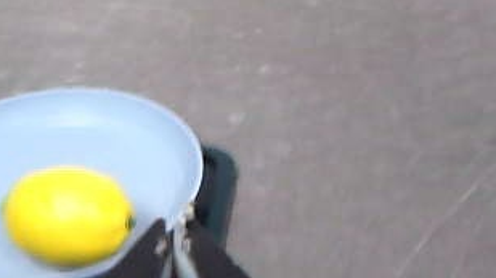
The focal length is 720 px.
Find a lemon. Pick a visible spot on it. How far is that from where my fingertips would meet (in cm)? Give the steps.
Where the fingertips would meet: at (180, 271), depth ≈ 12.3 cm
Lemon: at (68, 216), depth ≈ 39.0 cm
Forward = object depth − fingertip depth = 39.0 − 12.3 = 26.7 cm
Right of the fingertips ≈ -5.8 cm
Down from the fingertips ≈ 3.4 cm
Distance = √(forward² + right² + down²) = √(26.7² + (-5.8)² + 3.4²) = 27.5 cm
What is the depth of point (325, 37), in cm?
67.6
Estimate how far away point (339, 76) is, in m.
0.612
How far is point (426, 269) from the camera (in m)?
0.416
